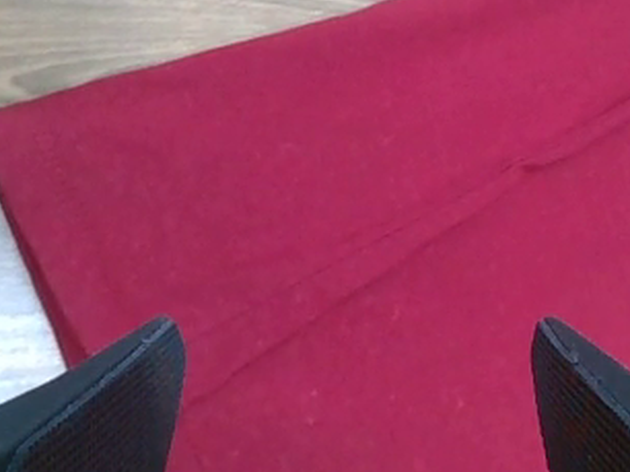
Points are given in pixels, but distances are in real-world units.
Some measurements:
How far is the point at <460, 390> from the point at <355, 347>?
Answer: 0.05 m
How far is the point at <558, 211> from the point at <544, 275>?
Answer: 0.03 m
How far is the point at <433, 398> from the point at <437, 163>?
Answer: 0.11 m
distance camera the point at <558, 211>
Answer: 0.39 m
